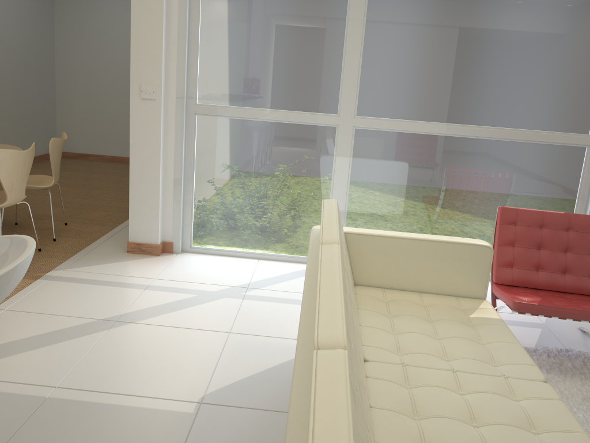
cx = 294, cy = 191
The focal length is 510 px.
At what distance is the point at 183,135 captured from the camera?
4.16 m

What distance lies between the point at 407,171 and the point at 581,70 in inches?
59.6

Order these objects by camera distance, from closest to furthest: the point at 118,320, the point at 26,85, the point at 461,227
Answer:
the point at 118,320 < the point at 461,227 < the point at 26,85

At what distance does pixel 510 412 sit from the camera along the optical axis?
1.77m

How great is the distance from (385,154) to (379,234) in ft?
5.06

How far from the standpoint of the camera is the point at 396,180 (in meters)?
4.19

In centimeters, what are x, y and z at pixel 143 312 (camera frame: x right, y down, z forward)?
(-96, 77, 325)

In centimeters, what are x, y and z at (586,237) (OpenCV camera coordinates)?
(186, 30, 324)

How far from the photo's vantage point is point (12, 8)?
7035 mm

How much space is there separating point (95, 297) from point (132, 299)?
24cm

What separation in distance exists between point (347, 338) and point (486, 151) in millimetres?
3265

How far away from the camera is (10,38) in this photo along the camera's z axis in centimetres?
704

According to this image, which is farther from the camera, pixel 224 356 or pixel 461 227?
pixel 461 227

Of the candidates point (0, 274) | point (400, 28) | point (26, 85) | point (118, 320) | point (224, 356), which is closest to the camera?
point (0, 274)

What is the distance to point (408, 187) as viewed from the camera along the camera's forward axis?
419 cm

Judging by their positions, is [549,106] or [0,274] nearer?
[0,274]

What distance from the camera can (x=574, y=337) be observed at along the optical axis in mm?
3363

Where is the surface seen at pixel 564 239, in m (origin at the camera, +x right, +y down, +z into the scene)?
(1.73, 0.31, 3.26)

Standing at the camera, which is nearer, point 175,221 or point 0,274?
point 0,274

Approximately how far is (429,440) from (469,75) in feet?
10.1

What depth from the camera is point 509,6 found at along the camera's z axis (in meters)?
3.86

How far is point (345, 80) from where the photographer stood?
13.2ft

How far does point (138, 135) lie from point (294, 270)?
1660mm
